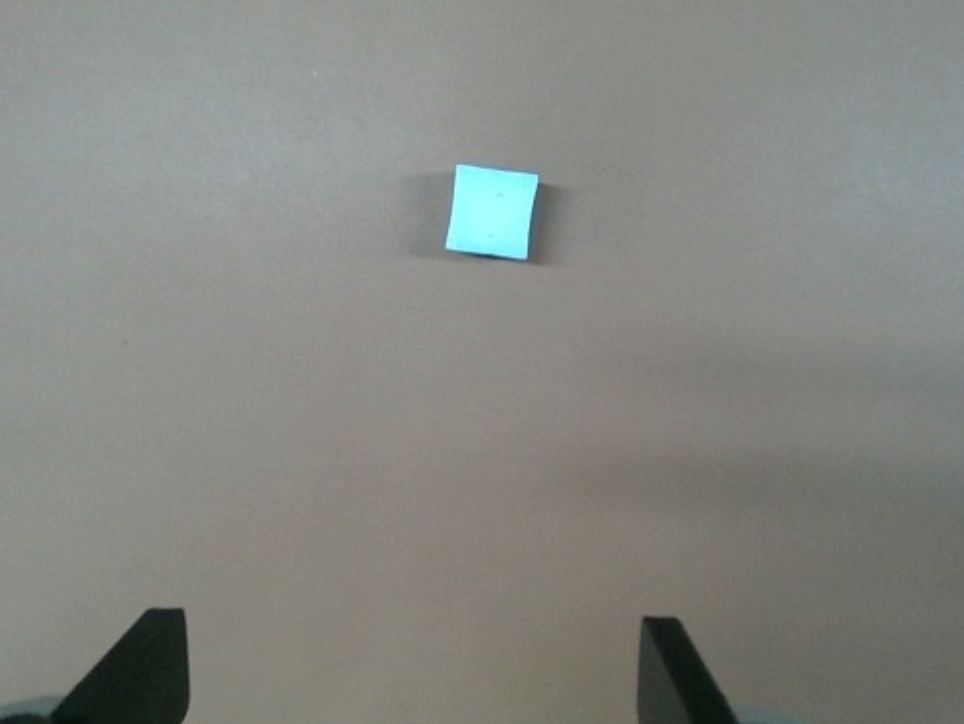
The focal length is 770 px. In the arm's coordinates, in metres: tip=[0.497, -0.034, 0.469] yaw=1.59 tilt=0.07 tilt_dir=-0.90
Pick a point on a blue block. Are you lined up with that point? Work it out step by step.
Blue block: pixel (492, 201)
Where the gripper would land: (483, 368)
Offset right in the picture ~ 0.011 m
Offset up in the picture ~ 0.130 m
Picture right, in the arm's axes = (cos(yaw), sin(yaw)) = (cos(1.59), sin(1.59)) = (-0.019, 1.000)
Picture up, in the arm's axes = (-sin(yaw), cos(yaw)) = (-1.000, -0.019)
Move = offset right * picture right + offset up * picture up = 0.011 * (-0.019, 1.000) + 0.130 * (-1.000, -0.019) = (-0.130, 0.009) m
New position = tip + move = (0.497, -0.034) + (-0.130, 0.009) = (0.367, -0.025) m
Length of the move = sqrt((-0.130)**2 + 0.009**2) = 0.130 m
Lined up (within 0.02 m)? 0.130 >= 0.02, so no
